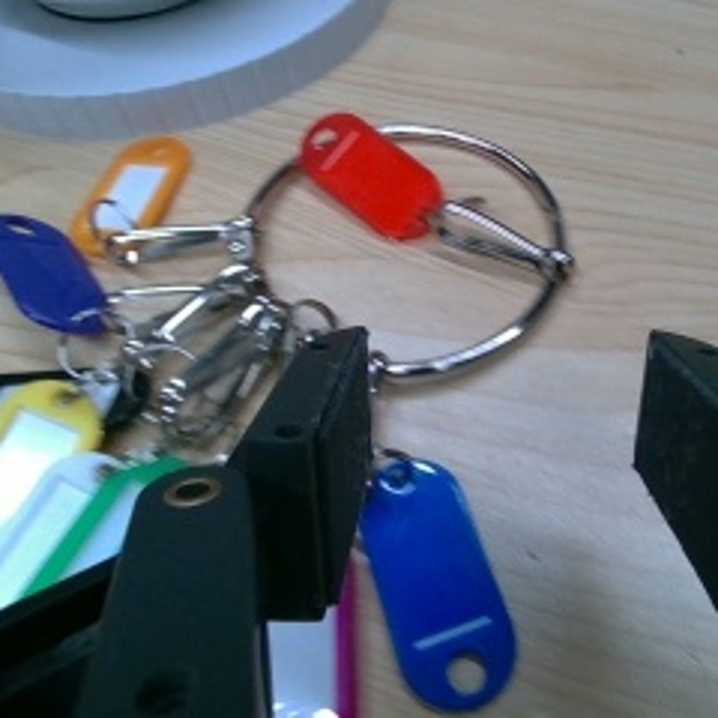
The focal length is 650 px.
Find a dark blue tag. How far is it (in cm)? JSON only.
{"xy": [46, 270], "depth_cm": 15.7}
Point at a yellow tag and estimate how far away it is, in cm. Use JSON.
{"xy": [7, 468], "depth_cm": 13.0}
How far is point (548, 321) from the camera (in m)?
0.160
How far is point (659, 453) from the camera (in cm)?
9.7
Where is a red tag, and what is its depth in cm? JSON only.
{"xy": [366, 178], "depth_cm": 17.7}
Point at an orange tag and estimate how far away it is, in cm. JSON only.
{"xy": [133, 195], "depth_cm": 18.1}
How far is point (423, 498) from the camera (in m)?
0.131
